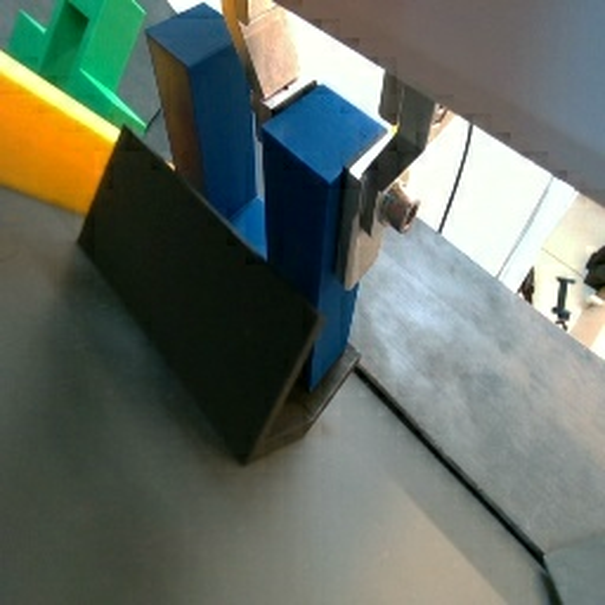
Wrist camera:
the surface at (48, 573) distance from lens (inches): 2.7
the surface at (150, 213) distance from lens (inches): 6.2
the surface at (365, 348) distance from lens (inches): 14.1
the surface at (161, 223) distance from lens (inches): 6.1
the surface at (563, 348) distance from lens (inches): 15.1
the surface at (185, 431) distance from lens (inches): 4.9
